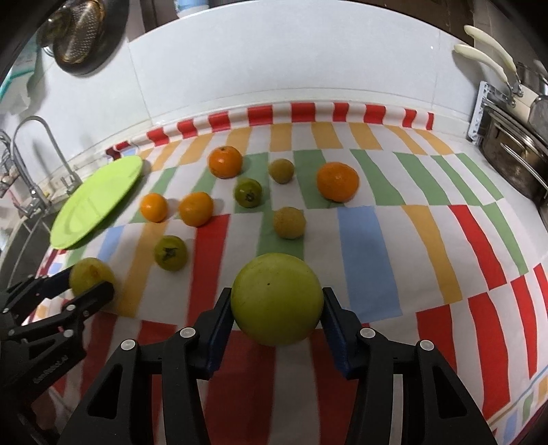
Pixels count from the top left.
Q1. Between the surface at (159, 135) and the surface at (209, 165), which is nearer the lens?
A1. surface at (209, 165)

Q2. Tell me the distance from the viewpoint to the surface at (280, 56). I need it in centimetres. Roughly is fine. Leave out the unit.
A2. 26

Q3. Please give distance of the surface at (354, 136) from the surface at (362, 103). I need it in centimetres. Roughly is fine. Leave out the unit.
A3. 9

Q4. Check which of the surface at (436, 307) and the surface at (169, 111) is farther from the camera.
A4. surface at (169, 111)

Q5. how far apart the surface at (280, 56) and the surface at (169, 111)
I need it in centimetres. Roughly is fine. Leave out the unit.
A5. 23

